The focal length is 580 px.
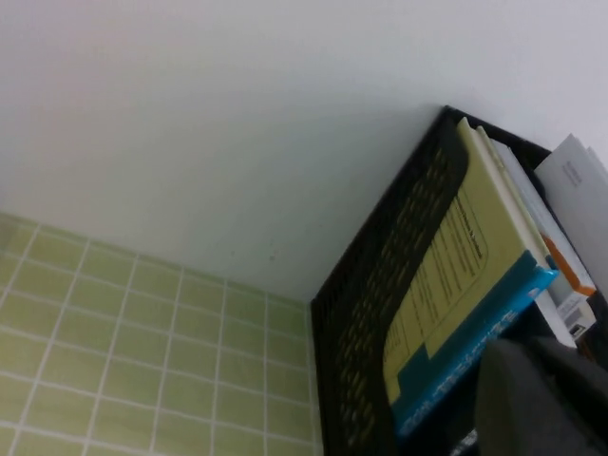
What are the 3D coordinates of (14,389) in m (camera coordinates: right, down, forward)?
(-0.226, 0.121, 0.453)

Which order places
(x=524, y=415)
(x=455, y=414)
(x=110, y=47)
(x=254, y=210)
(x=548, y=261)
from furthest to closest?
(x=254, y=210), (x=110, y=47), (x=455, y=414), (x=548, y=261), (x=524, y=415)

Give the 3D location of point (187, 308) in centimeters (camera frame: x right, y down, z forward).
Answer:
(-12.2, 7.7, 60.0)

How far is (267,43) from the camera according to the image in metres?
0.493

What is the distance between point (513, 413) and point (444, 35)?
46.4 centimetres

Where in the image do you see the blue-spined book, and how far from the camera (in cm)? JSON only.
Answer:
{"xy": [476, 332], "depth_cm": 39.1}

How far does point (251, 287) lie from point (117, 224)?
0.537ft

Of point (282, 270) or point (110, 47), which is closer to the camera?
point (110, 47)

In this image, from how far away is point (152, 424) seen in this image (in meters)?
0.483

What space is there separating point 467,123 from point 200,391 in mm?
339

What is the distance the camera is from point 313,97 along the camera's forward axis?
20.77 inches

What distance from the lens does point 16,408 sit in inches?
17.41

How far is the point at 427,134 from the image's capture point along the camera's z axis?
0.557 m

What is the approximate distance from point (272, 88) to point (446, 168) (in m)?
0.169

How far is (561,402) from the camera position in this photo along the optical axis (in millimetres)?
88

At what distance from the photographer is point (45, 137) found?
1.757 ft

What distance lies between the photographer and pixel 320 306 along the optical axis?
66.5 centimetres

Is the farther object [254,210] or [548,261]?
[254,210]
